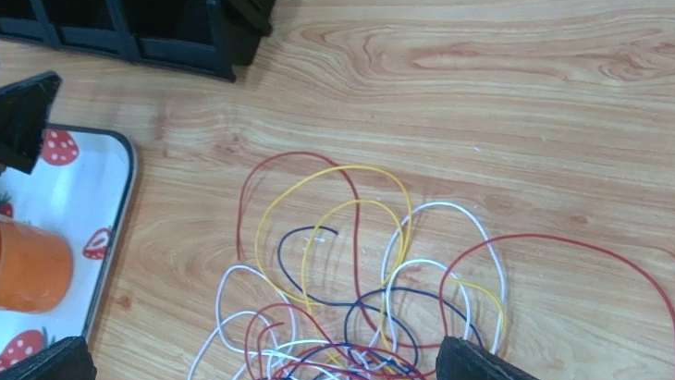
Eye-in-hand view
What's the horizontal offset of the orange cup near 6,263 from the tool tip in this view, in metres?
Around 0.224 metres to the left.
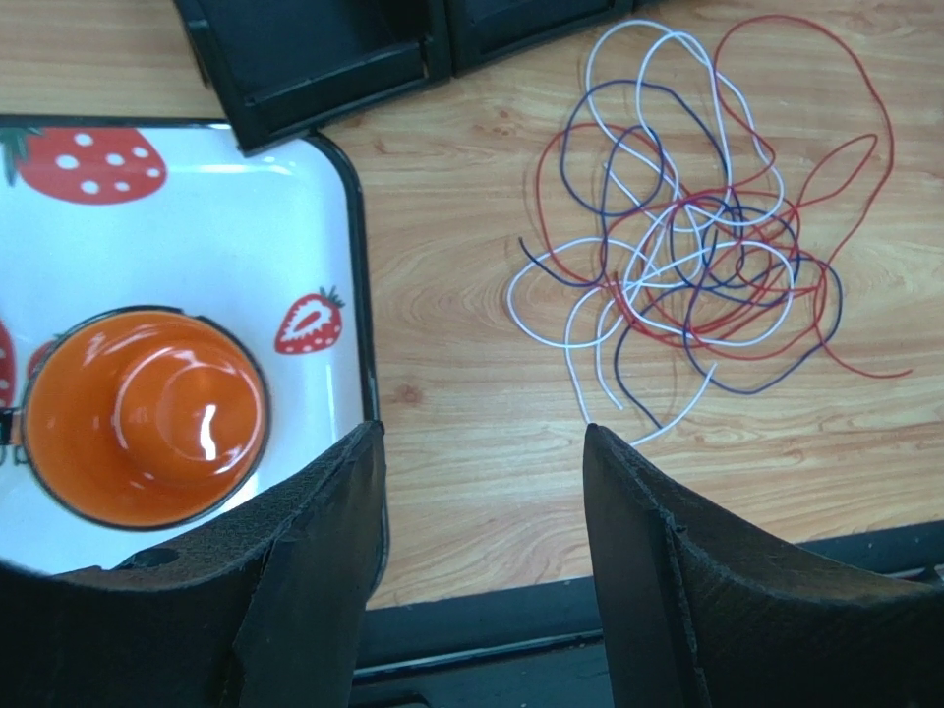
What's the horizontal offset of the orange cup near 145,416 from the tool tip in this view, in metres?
Around 0.168 metres to the left.
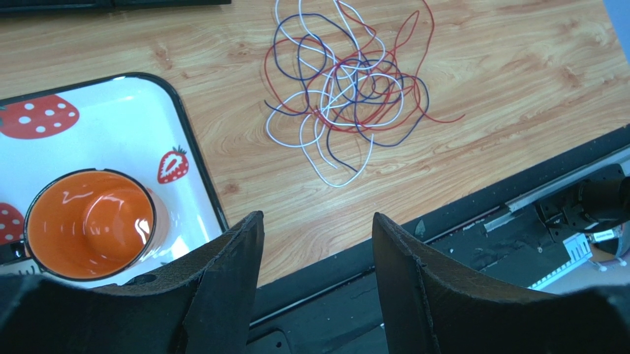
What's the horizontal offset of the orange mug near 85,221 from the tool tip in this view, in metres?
Around 0.225 metres to the left.
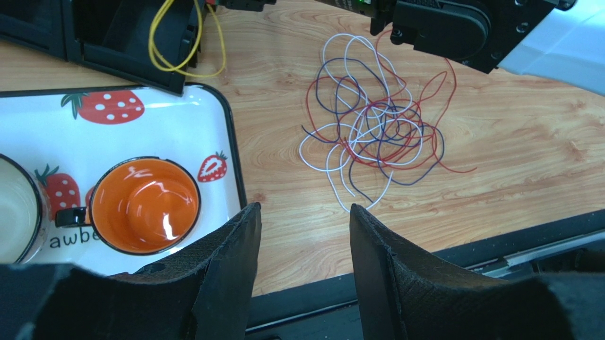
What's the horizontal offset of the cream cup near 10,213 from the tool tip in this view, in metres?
Around 0.291 metres to the left.
